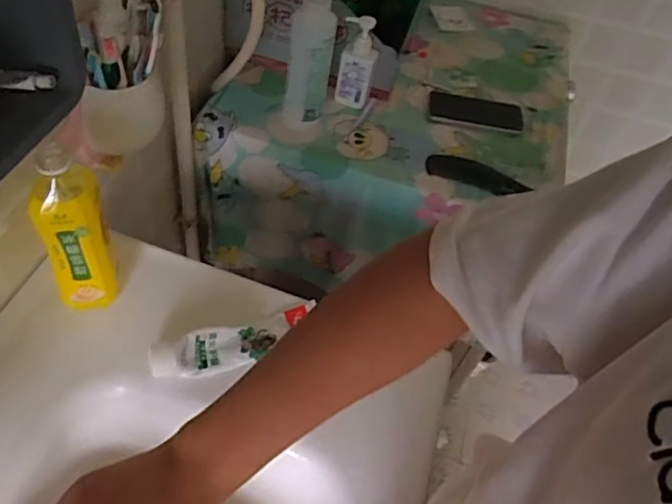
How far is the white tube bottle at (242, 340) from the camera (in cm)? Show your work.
Opposite edges: (149, 354), (314, 305)
Physical size across the view ≈ 18.5 cm
Apparent size = √((314 - 149)² + (354 - 305)²) = 172 px
Focal length ≈ 580 px
Depth = focal length · physical size / apparent size = 580 · 18.5 / 172 = 62.4 cm
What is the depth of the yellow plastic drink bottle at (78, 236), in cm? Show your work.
Opposite edges: (51, 144), (88, 309)
Physical size across the view ≈ 16.9 cm
Apparent size = √((88 - 51)² + (309 - 144)²) = 169 px
Depth = focal length · physical size / apparent size = 580 · 16.9 / 169 = 58.0 cm
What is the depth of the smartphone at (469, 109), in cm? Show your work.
Opposite edges: (427, 104), (524, 119)
Physical size across the view ≈ 16.6 cm
Apparent size = √((524 - 427)² + (119 - 104)²) = 98 px
Depth = focal length · physical size / apparent size = 580 · 16.6 / 98 = 98.2 cm
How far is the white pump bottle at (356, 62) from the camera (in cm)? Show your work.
Opposite edges: (366, 16), (350, 108)
Physical size across the view ≈ 15.0 cm
Apparent size = √((366 - 350)² + (108 - 16)²) = 93 px
Depth = focal length · physical size / apparent size = 580 · 15.0 / 93 = 93.5 cm
